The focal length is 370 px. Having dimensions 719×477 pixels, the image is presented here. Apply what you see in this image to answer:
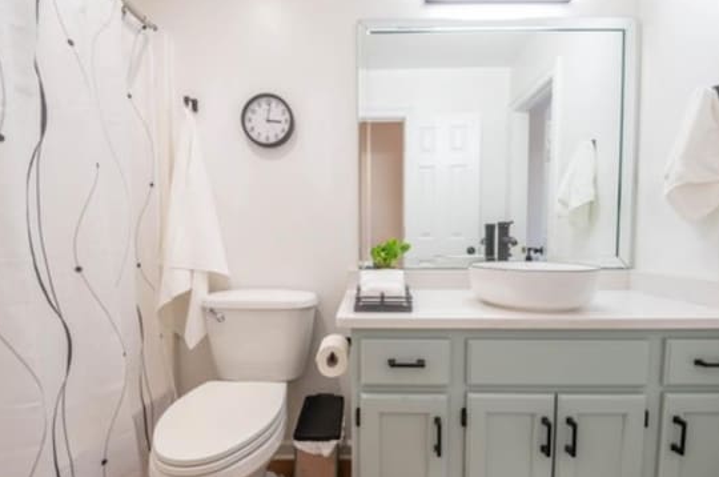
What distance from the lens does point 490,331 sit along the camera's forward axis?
1.10 m

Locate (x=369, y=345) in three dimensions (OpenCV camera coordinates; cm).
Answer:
(3, 33, 113)

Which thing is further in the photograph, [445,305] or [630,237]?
[630,237]

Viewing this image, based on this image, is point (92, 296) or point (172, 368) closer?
point (92, 296)

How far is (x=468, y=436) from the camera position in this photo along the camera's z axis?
3.66 feet

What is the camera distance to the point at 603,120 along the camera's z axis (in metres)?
1.61

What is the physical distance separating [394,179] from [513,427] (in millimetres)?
1042

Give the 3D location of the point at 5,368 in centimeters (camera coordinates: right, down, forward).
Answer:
(-84, 31, 92)

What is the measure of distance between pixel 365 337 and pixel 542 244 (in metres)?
0.97

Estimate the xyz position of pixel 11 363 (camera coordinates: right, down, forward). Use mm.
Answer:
(-835, 302, 930)

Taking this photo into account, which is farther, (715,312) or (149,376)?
(149,376)

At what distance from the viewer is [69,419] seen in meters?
1.10

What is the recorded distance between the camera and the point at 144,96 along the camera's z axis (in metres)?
1.54

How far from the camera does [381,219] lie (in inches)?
64.8

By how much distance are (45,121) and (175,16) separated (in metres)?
0.89

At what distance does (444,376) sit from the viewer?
3.65 ft

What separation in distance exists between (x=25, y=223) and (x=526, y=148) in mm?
1726

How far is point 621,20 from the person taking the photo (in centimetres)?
158

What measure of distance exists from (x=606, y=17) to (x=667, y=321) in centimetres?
130

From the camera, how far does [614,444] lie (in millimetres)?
1089

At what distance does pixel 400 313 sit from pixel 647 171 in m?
1.24
